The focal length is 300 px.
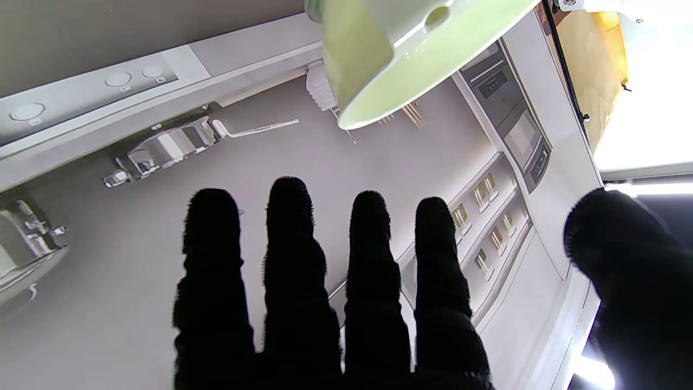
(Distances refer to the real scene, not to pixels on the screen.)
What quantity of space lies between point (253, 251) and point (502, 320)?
2.006 feet

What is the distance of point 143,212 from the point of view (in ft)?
1.235

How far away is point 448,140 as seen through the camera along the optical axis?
2.182ft

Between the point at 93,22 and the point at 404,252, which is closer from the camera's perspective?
the point at 93,22

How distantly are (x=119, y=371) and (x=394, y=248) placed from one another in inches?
16.32

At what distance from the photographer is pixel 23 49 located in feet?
0.906

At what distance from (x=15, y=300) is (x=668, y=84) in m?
2.606

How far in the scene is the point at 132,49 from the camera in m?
0.373

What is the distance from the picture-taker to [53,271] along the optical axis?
329 mm

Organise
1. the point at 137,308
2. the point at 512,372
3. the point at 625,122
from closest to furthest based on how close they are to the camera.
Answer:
the point at 137,308
the point at 512,372
the point at 625,122

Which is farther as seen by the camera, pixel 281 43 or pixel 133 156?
pixel 281 43

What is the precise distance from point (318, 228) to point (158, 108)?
0.929 feet

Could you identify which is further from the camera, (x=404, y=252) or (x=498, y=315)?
(x=498, y=315)

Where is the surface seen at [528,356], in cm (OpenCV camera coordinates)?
(43.4, 40.9, 73.0)

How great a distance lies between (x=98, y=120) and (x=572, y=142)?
127.1cm

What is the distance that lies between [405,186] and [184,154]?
1.243ft

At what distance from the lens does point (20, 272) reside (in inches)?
12.44

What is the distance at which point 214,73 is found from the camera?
44.7 centimetres

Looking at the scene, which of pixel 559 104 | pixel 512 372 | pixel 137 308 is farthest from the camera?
pixel 559 104

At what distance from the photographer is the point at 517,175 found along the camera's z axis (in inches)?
31.78

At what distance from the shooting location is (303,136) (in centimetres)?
49.3

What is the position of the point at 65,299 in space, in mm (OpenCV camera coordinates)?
(-326, 121, 329)

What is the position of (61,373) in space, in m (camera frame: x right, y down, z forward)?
(-0.320, 0.198, 0.316)
